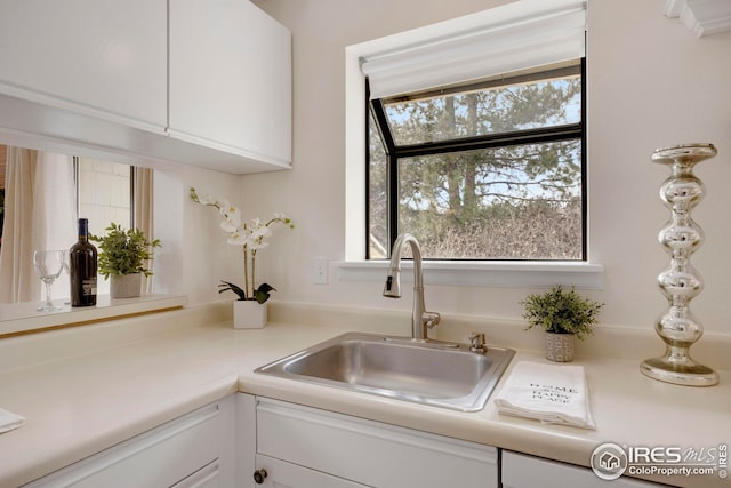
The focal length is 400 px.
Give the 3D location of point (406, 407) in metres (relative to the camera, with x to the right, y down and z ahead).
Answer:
(0.09, 0.34, 0.84)

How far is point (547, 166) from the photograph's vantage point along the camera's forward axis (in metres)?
1.53

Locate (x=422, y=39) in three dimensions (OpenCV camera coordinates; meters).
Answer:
(0.23, -0.82, 1.60)

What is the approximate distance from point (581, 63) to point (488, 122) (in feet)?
1.24

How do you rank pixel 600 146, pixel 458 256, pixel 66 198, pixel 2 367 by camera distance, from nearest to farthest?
pixel 2 367 → pixel 600 146 → pixel 458 256 → pixel 66 198

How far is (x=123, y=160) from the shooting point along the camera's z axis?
57.9 inches

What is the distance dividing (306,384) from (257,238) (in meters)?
0.81

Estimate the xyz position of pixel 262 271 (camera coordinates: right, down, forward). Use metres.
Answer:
(-0.48, 0.13, 1.85)

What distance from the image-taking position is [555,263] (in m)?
1.36

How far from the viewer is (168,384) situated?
0.96 meters

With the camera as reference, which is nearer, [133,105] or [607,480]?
[607,480]

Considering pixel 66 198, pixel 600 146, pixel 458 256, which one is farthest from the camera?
pixel 66 198

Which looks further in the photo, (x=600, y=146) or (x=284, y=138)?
(x=284, y=138)

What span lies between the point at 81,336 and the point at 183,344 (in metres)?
0.30

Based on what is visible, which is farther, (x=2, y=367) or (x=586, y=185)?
(x=586, y=185)

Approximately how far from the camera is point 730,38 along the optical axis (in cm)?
111

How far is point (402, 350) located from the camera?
53.9 inches

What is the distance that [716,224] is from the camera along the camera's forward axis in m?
1.11

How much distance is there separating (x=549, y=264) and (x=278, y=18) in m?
1.59

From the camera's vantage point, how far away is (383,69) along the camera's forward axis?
1.71 m

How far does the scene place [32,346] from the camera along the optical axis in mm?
1121

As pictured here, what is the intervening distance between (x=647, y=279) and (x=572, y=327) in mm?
282

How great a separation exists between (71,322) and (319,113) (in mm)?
1189
